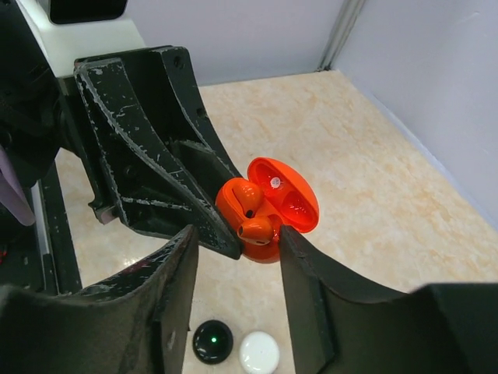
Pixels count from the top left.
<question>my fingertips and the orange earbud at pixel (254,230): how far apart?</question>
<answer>Around 0.7 centimeters</answer>
